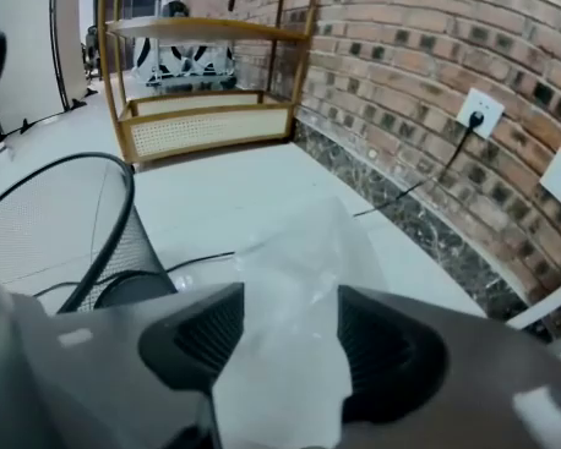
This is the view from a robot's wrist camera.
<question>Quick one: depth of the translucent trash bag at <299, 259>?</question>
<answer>42.5 centimetres.</answer>
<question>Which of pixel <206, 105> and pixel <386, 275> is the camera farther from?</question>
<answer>Pixel <206, 105>.</answer>
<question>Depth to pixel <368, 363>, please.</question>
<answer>8.0 centimetres.</answer>
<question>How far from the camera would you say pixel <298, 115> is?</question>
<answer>73.7 centimetres.</answer>
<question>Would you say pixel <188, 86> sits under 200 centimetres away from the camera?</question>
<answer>Yes.</answer>
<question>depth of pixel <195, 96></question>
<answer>66.9 centimetres.</answer>
